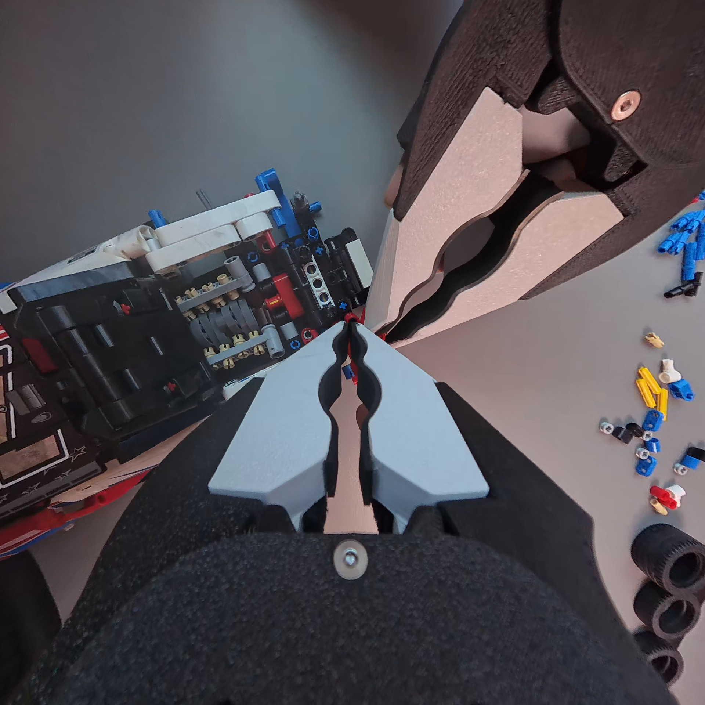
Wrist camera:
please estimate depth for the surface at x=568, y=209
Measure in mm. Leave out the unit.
97
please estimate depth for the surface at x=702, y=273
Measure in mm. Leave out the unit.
201
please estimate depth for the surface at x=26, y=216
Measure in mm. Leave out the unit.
157
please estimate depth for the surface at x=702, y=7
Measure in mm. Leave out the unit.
64
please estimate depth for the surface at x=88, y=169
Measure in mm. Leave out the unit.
157
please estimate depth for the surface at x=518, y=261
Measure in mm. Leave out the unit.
110
